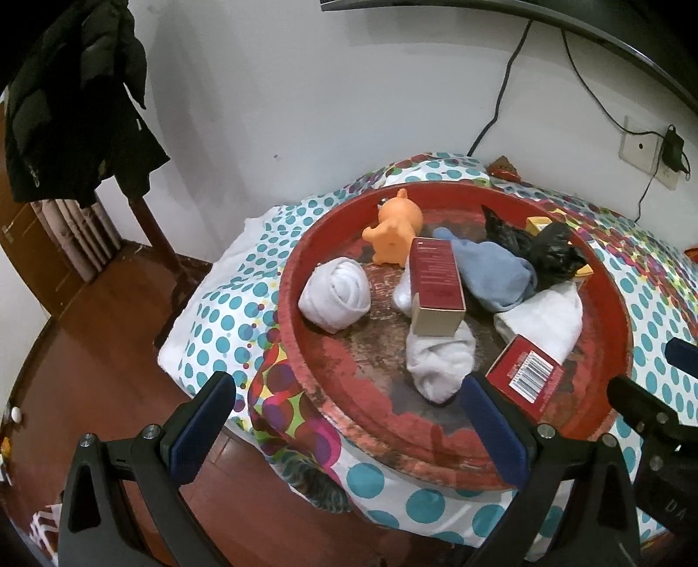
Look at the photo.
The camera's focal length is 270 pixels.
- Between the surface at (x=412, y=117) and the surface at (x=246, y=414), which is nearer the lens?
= surface at (x=246, y=414)
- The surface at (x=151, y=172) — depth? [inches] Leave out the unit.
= 32.4
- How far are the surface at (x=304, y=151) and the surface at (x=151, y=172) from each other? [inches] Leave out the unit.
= 31.8
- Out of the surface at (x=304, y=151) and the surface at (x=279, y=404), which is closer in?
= surface at (x=279, y=404)
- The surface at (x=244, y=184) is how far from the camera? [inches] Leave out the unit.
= 27.1
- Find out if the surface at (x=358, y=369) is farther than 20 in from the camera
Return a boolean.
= False
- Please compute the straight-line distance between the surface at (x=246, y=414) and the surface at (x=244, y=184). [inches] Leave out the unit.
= 24.7
